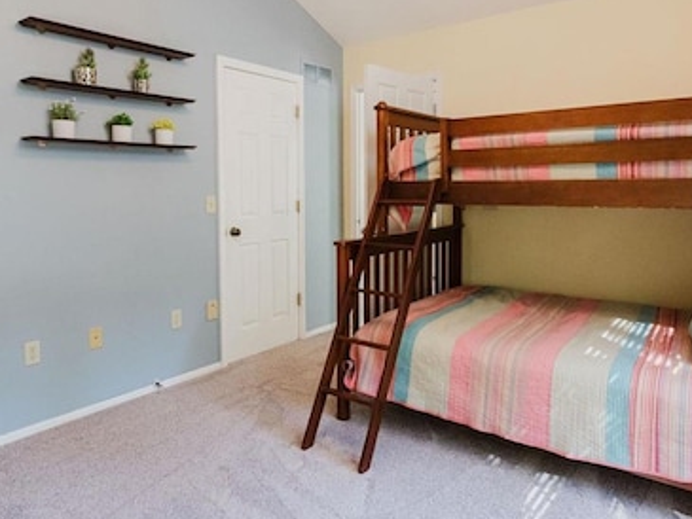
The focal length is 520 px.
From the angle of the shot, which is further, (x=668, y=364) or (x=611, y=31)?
(x=611, y=31)

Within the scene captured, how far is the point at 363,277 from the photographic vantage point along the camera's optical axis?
2.90 meters

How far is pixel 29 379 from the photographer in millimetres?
2692

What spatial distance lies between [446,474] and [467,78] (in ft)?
8.52

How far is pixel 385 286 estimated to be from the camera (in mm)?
3078

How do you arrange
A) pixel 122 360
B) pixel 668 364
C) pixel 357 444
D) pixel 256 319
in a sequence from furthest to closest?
1. pixel 256 319
2. pixel 122 360
3. pixel 357 444
4. pixel 668 364

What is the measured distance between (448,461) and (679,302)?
1731 mm

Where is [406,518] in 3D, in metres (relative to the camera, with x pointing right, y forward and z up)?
(0.23, 1.98, -0.93)

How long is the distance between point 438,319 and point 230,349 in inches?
62.9

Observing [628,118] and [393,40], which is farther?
[393,40]

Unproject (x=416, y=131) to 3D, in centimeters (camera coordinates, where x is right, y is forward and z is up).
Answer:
(44, 311, 80)

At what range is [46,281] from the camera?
2.70m

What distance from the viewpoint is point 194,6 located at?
3.09 metres

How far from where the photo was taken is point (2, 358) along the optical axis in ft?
8.53

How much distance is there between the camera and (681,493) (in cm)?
210

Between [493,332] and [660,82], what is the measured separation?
1810 mm

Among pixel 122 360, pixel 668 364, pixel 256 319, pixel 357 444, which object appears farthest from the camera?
pixel 256 319

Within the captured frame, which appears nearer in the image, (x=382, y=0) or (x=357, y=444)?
(x=357, y=444)

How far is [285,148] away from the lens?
12.5 ft

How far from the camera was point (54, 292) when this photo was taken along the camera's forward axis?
2732 millimetres

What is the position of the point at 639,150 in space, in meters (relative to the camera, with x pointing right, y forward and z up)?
(1.21, 2.04, 0.45)

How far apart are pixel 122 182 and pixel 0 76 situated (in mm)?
750

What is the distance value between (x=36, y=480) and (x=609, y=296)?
10.3ft
